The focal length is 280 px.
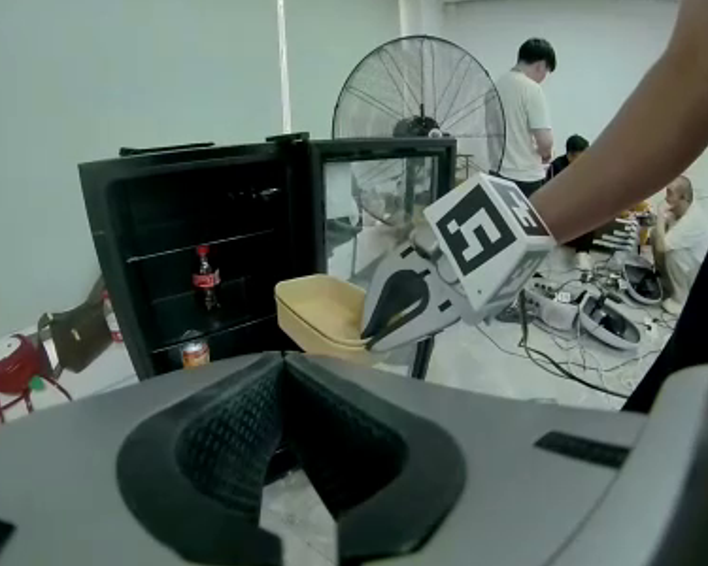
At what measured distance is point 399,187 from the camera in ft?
2.06

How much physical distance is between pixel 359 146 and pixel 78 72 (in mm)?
1063

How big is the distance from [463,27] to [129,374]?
14.089ft

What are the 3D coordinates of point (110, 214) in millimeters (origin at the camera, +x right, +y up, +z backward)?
(-368, 89, -325)

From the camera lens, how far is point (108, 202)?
316 millimetres

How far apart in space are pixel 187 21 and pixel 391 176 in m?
1.17

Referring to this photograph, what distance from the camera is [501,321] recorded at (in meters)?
1.76

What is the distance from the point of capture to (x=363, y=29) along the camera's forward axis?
5.569 ft

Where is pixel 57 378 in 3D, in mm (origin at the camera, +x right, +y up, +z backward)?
(-937, -396, -645)

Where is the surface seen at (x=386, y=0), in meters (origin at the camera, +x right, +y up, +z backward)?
(0.463, 2.468, -1.836)

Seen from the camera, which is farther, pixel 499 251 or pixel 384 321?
pixel 384 321

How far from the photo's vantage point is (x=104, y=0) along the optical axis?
1.452 ft

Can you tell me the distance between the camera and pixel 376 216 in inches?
24.62

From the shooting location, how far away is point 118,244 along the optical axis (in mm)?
353

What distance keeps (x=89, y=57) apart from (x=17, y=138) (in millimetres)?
406

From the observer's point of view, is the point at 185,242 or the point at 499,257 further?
the point at 185,242

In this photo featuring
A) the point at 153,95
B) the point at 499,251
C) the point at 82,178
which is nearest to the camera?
the point at 499,251

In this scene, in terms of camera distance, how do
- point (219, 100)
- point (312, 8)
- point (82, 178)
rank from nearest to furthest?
1. point (82, 178)
2. point (219, 100)
3. point (312, 8)

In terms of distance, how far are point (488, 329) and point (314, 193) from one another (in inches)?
60.85

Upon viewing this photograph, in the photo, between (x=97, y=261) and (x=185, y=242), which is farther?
(x=97, y=261)

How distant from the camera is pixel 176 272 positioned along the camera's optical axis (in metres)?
0.67

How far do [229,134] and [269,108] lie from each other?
0.983ft

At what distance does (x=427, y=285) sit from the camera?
28.5 cm
